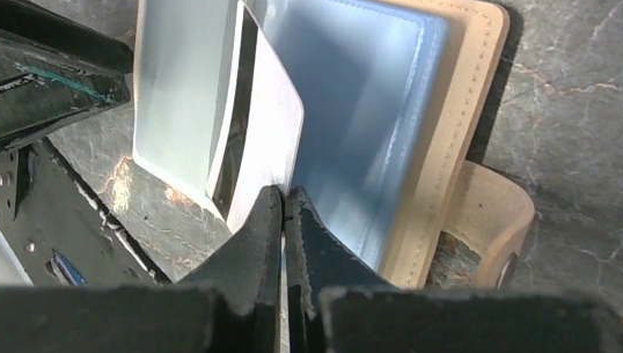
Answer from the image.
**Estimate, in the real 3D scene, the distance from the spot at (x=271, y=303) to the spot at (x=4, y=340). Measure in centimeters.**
approx. 4.2 cm

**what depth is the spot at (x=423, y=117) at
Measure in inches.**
approx. 5.2 in

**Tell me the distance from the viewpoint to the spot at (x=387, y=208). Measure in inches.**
approx. 5.6 in

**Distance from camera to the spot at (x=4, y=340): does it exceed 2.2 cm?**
yep

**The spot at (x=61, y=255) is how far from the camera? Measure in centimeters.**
approx. 32.8 cm

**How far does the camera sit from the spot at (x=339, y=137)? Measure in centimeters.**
approx. 15.0 cm

